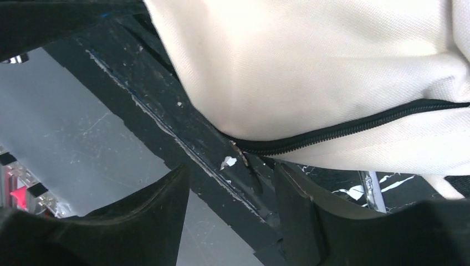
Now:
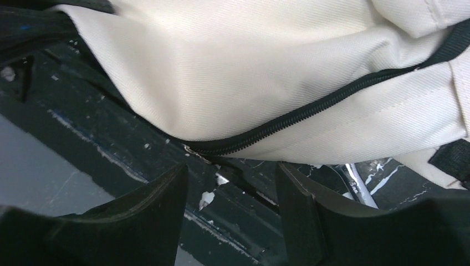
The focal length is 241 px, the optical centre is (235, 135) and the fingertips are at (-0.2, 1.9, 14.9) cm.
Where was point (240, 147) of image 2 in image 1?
[283, 151]
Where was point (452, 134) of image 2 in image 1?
out of view
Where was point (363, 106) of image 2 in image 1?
[407, 130]
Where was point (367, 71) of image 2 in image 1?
[422, 97]
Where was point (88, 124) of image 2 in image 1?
[124, 71]
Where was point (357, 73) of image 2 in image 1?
[411, 98]
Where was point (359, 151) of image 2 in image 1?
[389, 166]
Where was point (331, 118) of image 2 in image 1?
[373, 136]
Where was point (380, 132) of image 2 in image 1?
[416, 154]
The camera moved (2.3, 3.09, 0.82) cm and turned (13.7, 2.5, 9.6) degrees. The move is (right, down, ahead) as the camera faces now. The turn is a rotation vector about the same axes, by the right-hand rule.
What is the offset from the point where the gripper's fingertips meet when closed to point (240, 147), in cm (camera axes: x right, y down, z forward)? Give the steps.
Same point in image 1: (283, 151)
Lens distortion: small
Corrected for the turn = (283, 151) rotated by (-13.7, -2.5, -9.6) degrees = (281, 202)
Shift in y = 202 - 147 = 55 px
Pixels from centre = 202 - 135 = 67 px
Depth = (focal length * move down - pixels from centre * move ahead) / shift = (241 * 3.09 - 67 * 0.82) / 55 = (744.69 - 54.94) / 55 = 689.75 / 55 = 12.5 cm
Right of the camera = (x - centre x) * depth / focal length = (240 - 235) * 12.5 / 241 = 0.3 cm
Down from the camera = (y - centre y) * depth / focal length = (147 - 135) * 12.5 / 241 = 0.6 cm
From the fingertips = (right, down, depth) - fingertips = (0.3, 0.6, 12.5) - (-0.2, 1.9, 14.9) = (0.5, -1.3, -2.4) cm
Between the fingers? no
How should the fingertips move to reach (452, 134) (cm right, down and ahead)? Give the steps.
Same point in image 1: out of view, so can't triangulate
Depth by eye ≈ 13.9 cm
Right of the camera ≈ 12.7 cm
Down from the camera ≈ -0.1 cm
From the fingertips = (right, down, depth) - fingertips = (12.7, -0.1, 13.9) - (-0.2, 1.9, 14.9) = (12.9, -2.0, -1.0) cm
Between the fingers? no
